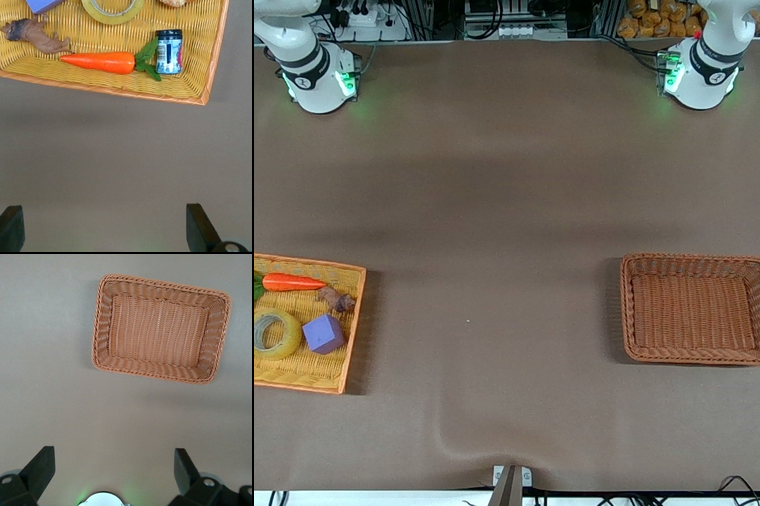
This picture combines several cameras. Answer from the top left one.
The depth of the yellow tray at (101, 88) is 50.1 cm.
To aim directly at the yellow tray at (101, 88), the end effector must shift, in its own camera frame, up.
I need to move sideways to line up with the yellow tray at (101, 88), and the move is 2.7 cm to the left.
